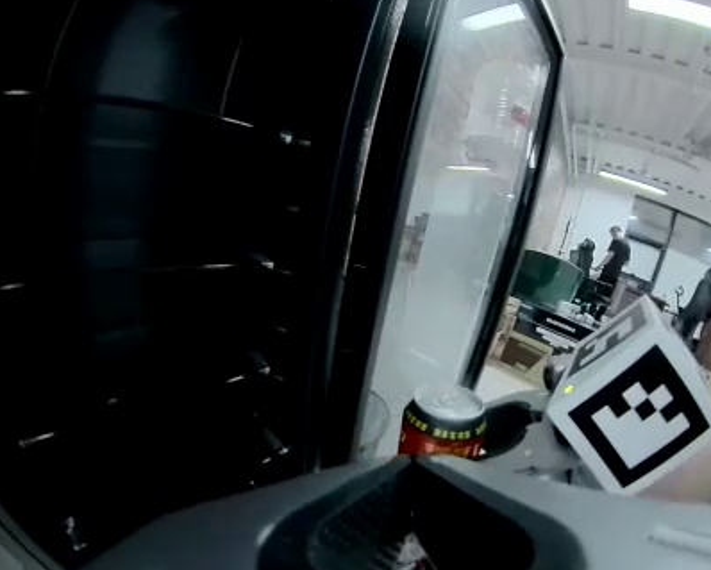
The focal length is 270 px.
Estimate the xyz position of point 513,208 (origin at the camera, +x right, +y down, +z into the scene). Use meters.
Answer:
(0.283, -0.150, 0.442)

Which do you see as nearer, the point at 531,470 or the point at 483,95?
the point at 531,470

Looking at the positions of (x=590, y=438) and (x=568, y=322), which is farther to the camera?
(x=568, y=322)

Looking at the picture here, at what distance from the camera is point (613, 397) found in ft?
0.25

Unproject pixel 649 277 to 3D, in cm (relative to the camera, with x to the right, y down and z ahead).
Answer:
(495.8, -34.2, 303.9)

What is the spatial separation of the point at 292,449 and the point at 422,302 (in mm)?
293

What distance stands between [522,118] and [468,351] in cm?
45.0

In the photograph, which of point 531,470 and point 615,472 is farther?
point 531,470

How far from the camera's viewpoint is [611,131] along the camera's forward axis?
8.236ft

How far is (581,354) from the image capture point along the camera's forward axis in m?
0.12

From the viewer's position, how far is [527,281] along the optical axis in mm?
1830

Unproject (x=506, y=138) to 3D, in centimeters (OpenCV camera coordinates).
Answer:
(22.9, -24.4, 37.1)

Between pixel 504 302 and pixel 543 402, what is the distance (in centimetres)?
36.8

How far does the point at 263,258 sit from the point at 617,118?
14.636ft

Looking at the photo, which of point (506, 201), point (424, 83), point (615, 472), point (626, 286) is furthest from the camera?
point (626, 286)

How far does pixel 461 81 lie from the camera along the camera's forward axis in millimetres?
269

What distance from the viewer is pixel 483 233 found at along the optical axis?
16.20 inches

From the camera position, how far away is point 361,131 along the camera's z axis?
24.0 centimetres

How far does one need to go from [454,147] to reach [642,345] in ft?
0.98

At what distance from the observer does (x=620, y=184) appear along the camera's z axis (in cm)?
319.2

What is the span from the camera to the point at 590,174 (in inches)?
138.27

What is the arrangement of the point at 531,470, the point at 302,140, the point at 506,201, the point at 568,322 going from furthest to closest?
the point at 568,322 > the point at 506,201 > the point at 302,140 > the point at 531,470

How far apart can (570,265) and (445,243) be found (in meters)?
1.98
